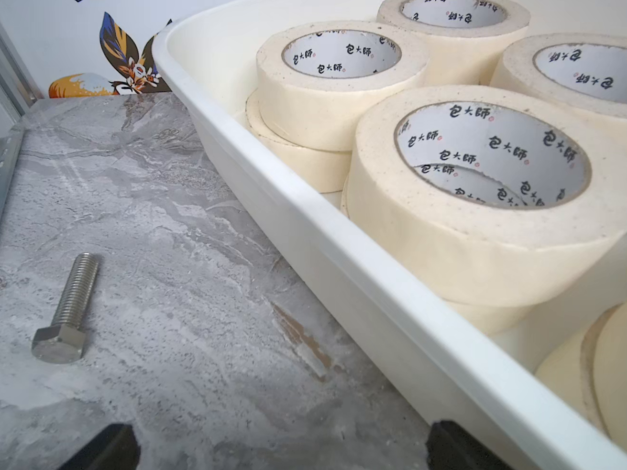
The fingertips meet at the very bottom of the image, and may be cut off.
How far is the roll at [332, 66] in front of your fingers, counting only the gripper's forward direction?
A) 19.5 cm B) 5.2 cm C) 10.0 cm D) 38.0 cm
A)
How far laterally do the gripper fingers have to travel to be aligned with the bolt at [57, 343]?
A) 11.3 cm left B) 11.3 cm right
A)
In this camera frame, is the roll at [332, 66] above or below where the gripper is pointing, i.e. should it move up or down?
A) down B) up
B)
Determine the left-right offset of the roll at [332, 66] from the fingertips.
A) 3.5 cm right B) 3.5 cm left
A)
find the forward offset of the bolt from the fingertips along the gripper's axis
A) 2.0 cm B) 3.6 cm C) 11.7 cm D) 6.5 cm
D)
